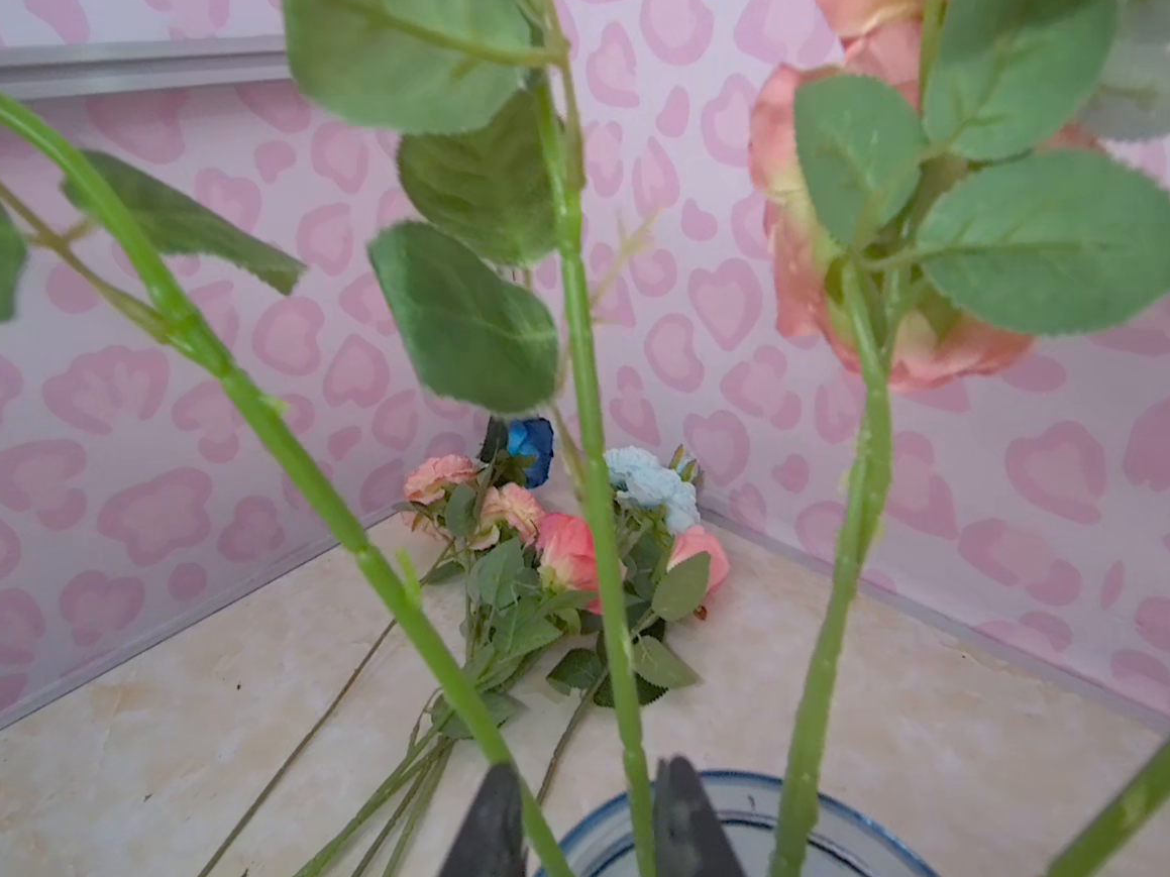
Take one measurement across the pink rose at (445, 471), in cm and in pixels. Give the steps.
Real size ≈ 6.3 cm
Endpoints: (405, 497), (468, 457)
Apparent size = √((468 - 405)² + (497 - 457)²) = 75 px
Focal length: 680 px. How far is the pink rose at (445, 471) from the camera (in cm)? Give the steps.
Depth = focal length · real size / apparent size = 680 · 6.3 / 75 = 57.1 cm
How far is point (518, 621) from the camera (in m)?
0.48
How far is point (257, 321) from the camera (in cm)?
62.3
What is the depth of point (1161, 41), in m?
0.14
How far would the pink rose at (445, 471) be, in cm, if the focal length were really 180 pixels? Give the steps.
Depth = focal length · real size / apparent size = 180 · 6.3 / 75 = 15.1 cm
